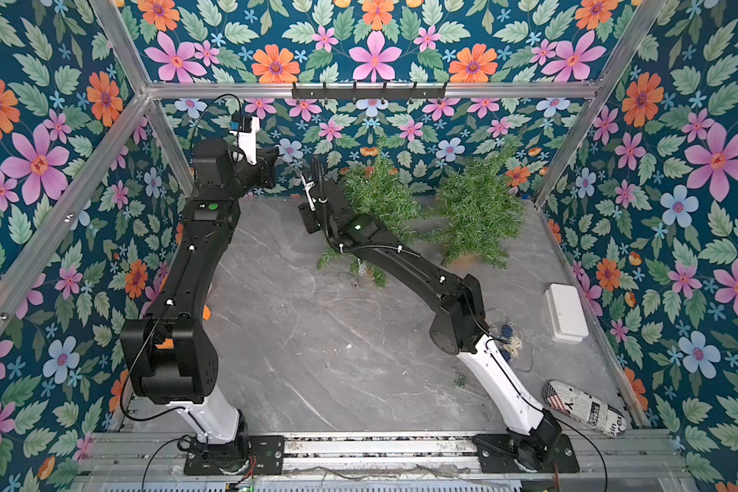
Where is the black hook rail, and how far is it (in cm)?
(298, 94), 93.3 cm
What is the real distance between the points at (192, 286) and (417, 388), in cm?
58.9
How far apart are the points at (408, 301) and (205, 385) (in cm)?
61.7
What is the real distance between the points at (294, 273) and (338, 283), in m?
0.13
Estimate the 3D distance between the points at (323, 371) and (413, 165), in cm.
68.7
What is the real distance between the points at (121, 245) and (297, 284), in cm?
45.3
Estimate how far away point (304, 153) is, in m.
1.13
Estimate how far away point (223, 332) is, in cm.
93.9
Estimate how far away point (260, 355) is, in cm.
89.7
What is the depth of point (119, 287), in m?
0.89
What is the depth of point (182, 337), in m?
0.44
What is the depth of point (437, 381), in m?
0.85
